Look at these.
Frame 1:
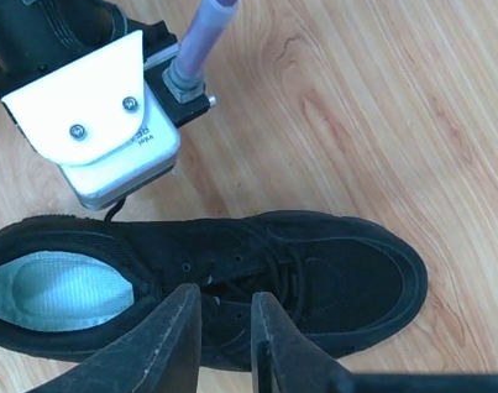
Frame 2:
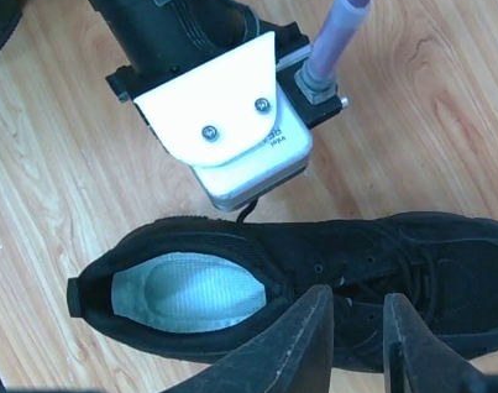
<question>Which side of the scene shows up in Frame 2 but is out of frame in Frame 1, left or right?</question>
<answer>left</answer>
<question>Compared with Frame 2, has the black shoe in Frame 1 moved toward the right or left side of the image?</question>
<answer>left</answer>
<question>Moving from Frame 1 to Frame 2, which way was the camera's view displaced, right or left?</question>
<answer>left</answer>
